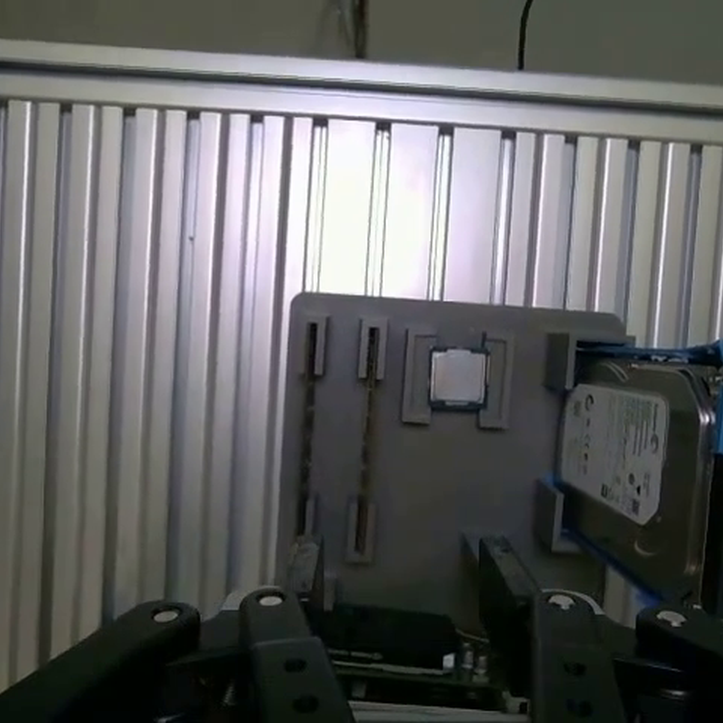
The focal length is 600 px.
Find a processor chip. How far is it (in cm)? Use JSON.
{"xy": [457, 378], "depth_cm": 35.6}
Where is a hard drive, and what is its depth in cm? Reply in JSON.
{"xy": [622, 454], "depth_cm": 28.6}
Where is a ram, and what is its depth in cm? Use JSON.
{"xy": [366, 443], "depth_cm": 36.8}
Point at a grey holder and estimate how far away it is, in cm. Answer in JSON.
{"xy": [449, 499], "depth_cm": 37.1}
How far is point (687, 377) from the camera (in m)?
0.240
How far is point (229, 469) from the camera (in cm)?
37.7
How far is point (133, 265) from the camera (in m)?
0.371
